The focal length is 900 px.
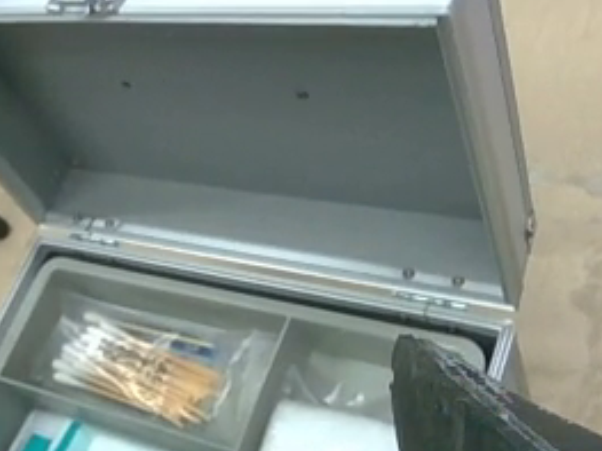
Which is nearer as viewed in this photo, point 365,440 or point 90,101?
point 365,440

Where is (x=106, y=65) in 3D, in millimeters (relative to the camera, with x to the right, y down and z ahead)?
(-86, -71, 392)

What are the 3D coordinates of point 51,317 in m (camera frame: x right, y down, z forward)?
(-0.133, 0.049, 0.467)

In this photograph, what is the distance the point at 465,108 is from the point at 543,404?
0.770 feet

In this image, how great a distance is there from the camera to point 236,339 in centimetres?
43.0

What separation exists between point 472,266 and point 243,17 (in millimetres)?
155

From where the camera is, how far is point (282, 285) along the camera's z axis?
416mm

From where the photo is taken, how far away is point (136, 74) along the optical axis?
390mm

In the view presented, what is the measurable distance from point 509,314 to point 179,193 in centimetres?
17.3

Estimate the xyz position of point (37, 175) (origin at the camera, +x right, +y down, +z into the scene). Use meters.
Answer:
(-0.139, -0.027, 0.463)

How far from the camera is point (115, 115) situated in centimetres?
42.5

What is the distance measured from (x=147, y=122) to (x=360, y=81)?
123 mm

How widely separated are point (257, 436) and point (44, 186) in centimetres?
18.0

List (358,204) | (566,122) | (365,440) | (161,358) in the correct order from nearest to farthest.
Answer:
(365,440) < (358,204) < (161,358) < (566,122)

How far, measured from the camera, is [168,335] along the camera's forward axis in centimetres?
45.0

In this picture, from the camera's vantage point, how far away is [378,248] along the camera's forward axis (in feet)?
1.316

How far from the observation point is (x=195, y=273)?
436 mm

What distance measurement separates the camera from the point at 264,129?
0.393 meters

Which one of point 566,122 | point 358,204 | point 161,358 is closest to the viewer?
point 358,204

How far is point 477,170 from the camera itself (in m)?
0.303

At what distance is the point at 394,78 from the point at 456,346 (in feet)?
0.374

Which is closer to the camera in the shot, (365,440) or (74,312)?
(365,440)

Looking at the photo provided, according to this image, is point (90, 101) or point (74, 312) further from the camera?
point (74, 312)
